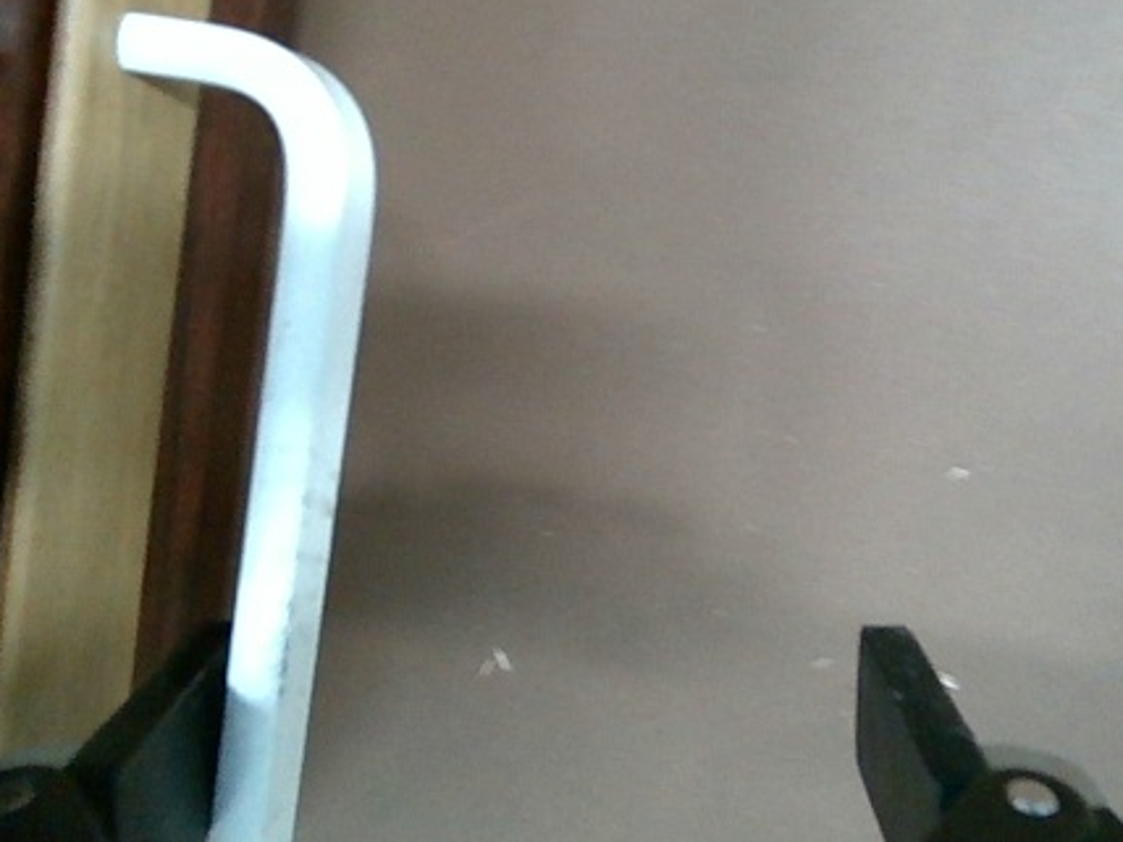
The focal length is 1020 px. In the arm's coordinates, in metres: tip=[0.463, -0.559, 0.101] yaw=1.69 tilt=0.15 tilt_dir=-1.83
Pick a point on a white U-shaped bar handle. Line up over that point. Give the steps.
White U-shaped bar handle: pixel (297, 439)
Spot straight below the gripper: (644, 509)
Offset right in the picture ≈ -0.024 m
Offset up in the picture ≈ 0.046 m
Picture right, in the arm's axes = (cos(yaw), sin(yaw)) = (cos(1.69), sin(1.69)) = (-0.119, 0.993)
Picture up, in the arm's axes = (-sin(yaw), cos(yaw)) = (-0.993, -0.119)
Move = offset right * picture right + offset up * picture up = -0.024 * (-0.119, 0.993) + 0.046 * (-0.993, -0.119) = (-0.043, -0.029) m
Target = tip + move = (0.463, -0.559) + (-0.043, -0.029) = (0.420, -0.588) m
Length of the move = sqrt((-0.043)^2 + (-0.029)^2) = 0.052 m
Already lined up (within 0.02 m)? 0.052 >= 0.02, so no
